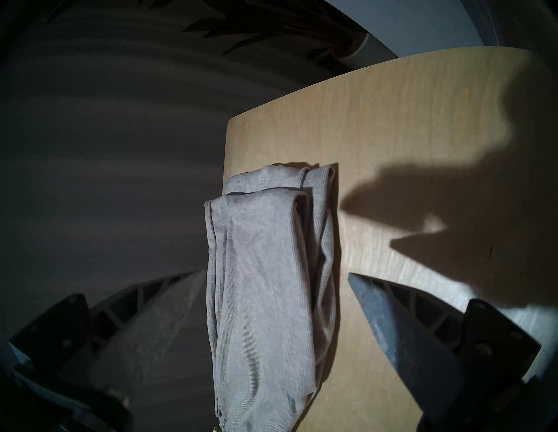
From the camera, how far is the point at (305,120)?
=> 21.5 cm
At what distance from the camera does the point at (110,96) appear?
=> 62.5 cm
i need the depth for the point at (116,232)
=> 74.3 cm
In this image, is the point at (284,160) over 60 cm away from the camera? Return a boolean.
=> false
Let me know the depth of the point at (305,367).
=> 17.1 cm
From where the camera stands, is the point at (355,251) or the point at (88,140) closer?
=> the point at (355,251)
